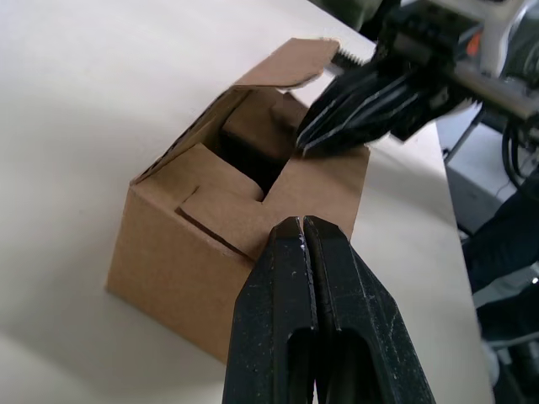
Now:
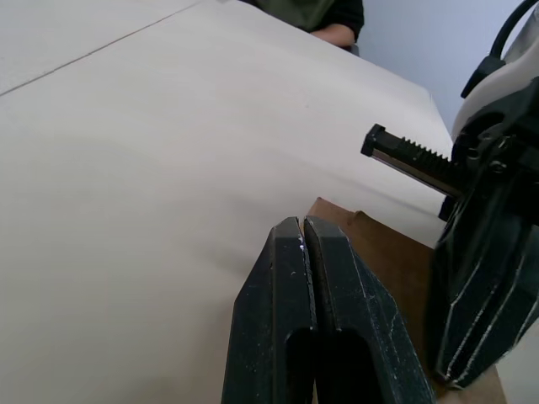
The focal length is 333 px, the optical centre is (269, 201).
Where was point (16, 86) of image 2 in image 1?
out of view
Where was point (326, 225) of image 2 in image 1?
on the gripper
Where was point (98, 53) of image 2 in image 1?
out of view
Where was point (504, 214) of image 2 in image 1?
[395, 95]
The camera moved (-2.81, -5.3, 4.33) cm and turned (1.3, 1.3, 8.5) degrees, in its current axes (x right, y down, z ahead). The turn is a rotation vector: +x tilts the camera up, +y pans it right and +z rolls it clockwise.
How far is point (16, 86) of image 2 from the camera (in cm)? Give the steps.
Same point in image 1: out of view, so can't triangulate
Depth ≈ 22.2 cm
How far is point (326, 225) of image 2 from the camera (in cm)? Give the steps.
Same point in image 1: it moves with the camera, so can't triangulate
Depth ≈ 8.5 cm
